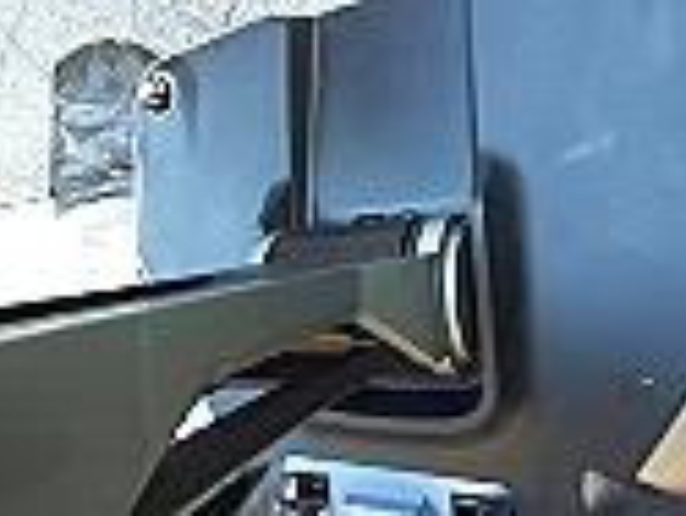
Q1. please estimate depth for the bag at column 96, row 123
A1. 33.7 inches.

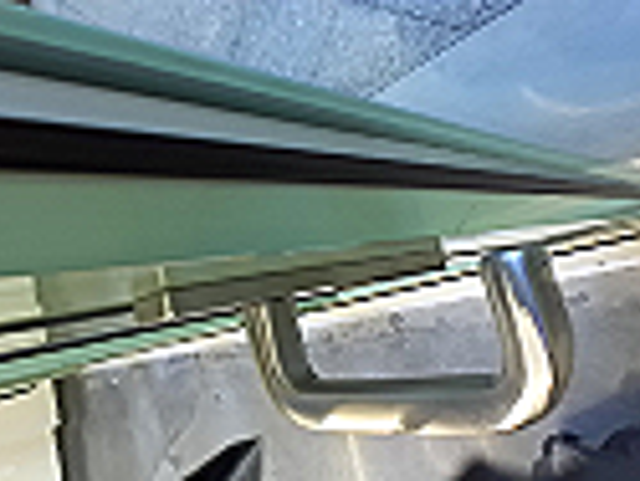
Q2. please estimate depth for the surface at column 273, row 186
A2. 5.2 inches.

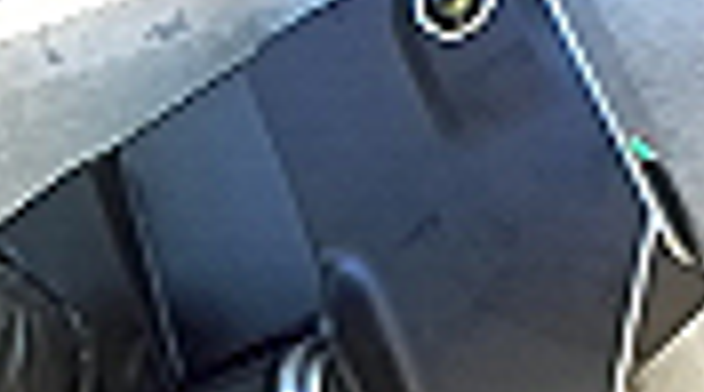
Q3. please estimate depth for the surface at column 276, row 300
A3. 23.7 inches.

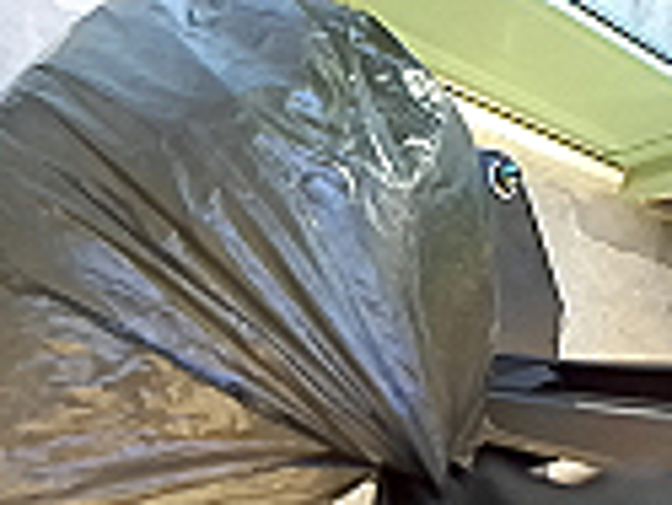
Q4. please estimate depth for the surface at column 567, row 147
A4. 49.7 inches.

